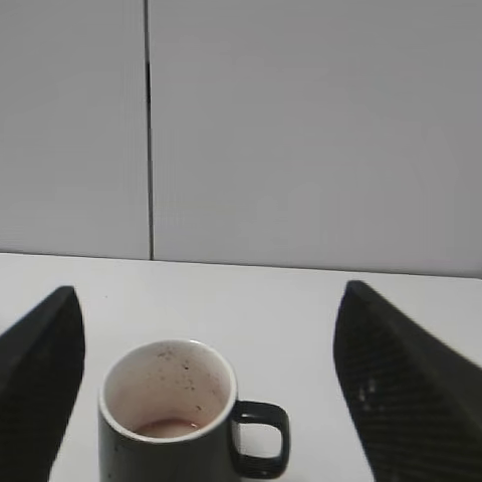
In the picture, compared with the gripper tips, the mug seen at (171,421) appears lower.
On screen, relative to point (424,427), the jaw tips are higher.
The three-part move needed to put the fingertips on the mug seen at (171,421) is 2.7 cm left, 19.7 cm down and 16.0 cm forward.
